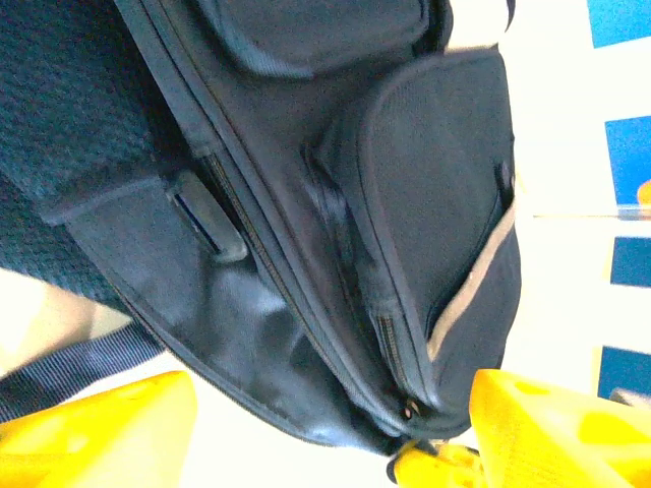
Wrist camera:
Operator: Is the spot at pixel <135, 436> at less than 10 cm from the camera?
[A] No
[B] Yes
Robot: [B] Yes
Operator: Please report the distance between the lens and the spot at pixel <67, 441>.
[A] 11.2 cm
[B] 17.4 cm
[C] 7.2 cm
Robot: [C] 7.2 cm
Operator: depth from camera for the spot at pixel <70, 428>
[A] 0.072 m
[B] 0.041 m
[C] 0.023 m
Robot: [A] 0.072 m
